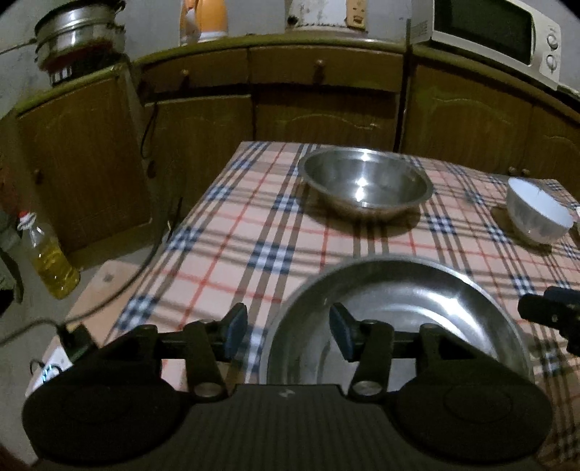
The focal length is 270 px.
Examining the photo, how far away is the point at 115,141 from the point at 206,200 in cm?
60.8

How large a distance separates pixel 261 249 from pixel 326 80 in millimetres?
476

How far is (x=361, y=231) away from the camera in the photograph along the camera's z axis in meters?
0.295

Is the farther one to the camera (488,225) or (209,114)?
(209,114)

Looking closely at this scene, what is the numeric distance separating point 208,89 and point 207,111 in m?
0.063

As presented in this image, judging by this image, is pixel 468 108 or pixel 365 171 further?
pixel 468 108

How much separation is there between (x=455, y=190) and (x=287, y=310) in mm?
366

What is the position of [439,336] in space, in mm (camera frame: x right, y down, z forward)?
(54, 32, 83)

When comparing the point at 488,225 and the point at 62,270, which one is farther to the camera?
the point at 62,270

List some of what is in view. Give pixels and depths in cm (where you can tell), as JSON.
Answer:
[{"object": "oil bottle", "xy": [47, 256]}, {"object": "plaid table", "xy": [253, 235], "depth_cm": 28.2}, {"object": "microwave", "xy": [497, 33]}, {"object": "white bowl", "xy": [536, 211]}, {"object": "steel bowl", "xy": [364, 183], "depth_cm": 35.0}, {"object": "steel plate", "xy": [416, 307], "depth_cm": 19.8}]

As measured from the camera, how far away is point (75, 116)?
0.540 m

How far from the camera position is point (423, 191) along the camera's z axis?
28.6cm

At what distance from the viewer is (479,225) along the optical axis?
309mm

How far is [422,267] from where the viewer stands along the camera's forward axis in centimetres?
20.1

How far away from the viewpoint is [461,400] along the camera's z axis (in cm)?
4.7

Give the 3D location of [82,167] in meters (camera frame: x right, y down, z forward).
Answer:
(-0.646, -0.250, 0.638)

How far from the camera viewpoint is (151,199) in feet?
2.792

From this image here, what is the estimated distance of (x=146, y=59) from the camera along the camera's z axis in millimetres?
560
